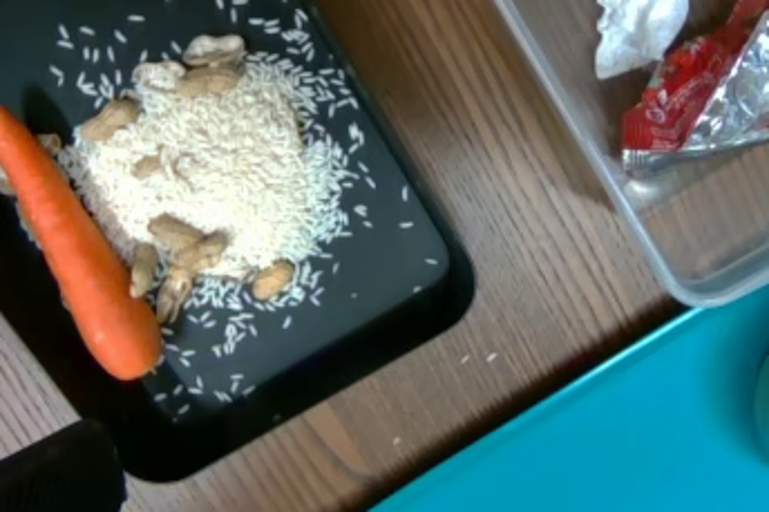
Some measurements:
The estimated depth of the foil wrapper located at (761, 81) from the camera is 31.2 cm.
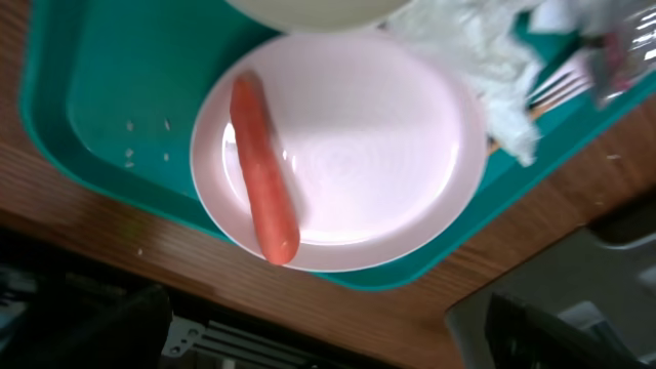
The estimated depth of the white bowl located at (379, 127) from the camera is 21.6 cm.
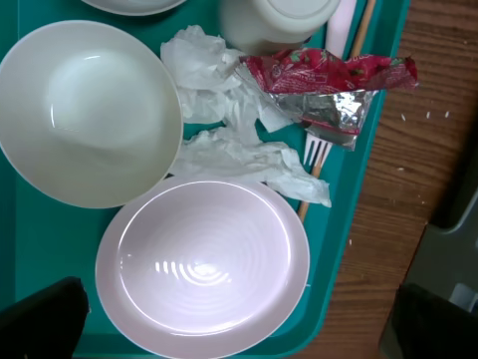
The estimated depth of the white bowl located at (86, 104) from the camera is 24.4 cm.
